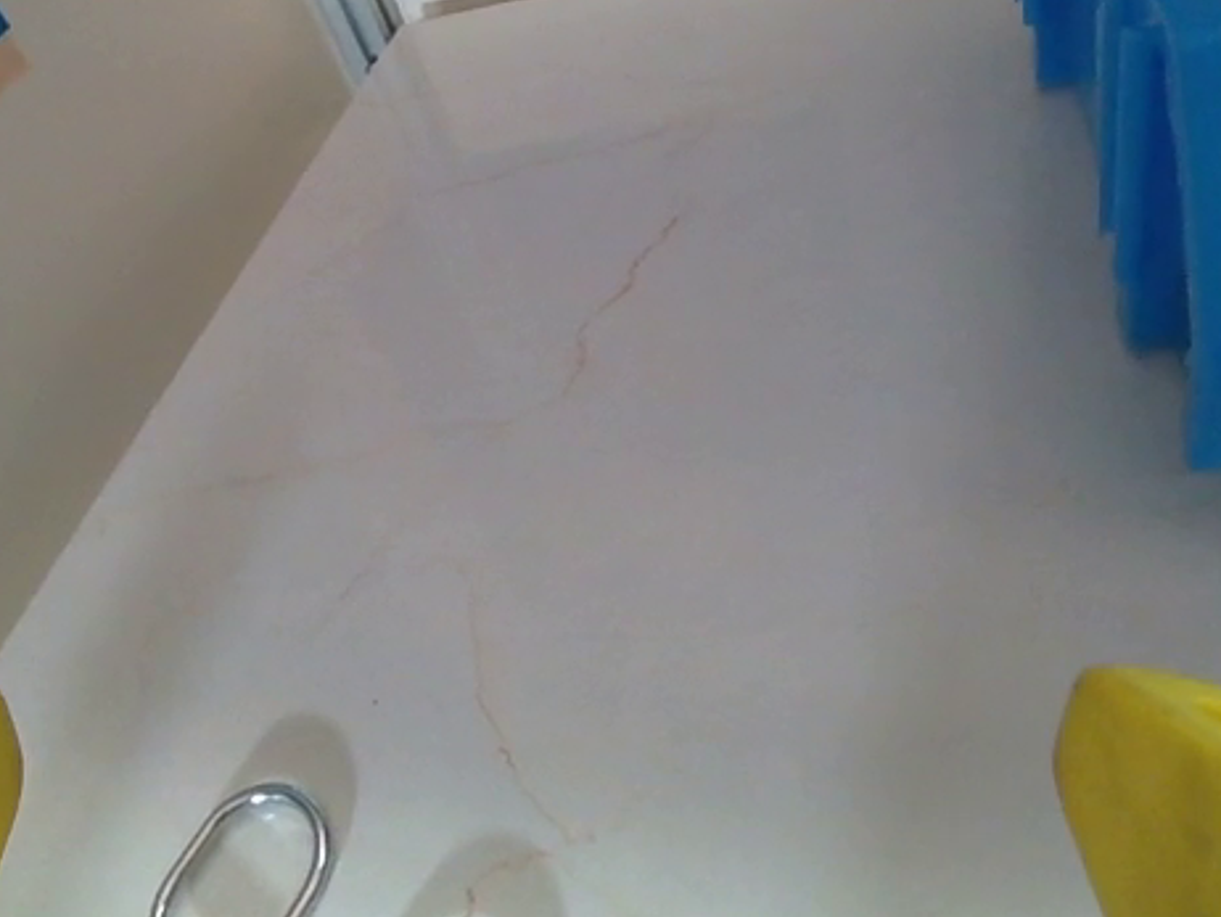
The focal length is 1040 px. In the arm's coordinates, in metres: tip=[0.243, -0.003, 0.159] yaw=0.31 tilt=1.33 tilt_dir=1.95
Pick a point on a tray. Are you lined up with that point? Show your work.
Tray: at (1177, 104)
Going straight down, the gripper lands: below the picture
Error right in the picture ≈ 0.120 m
Error up in the picture ≈ 0.136 m
Picture right, in the arm's axes = (cos(yaw), sin(yaw)) = (cos(0.31), sin(0.31)) = (0.952, 0.305)
Picture up, in the arm's axes = (-sin(yaw), cos(yaw)) = (-0.305, 0.952)
Move = error right × picture right + error up × picture up = 0.120 × (0.952, 0.305) + 0.136 × (-0.305, 0.952) = (0.073, 0.166) m
New position = tip + move = (0.243, -0.003) + (0.073, 0.166) = (0.316, 0.163) m
Distance to move = √(0.073² + 0.166²) = 0.181 m
Lined up (within 0.02 m)? 0.181 ≥ 0.02, so no
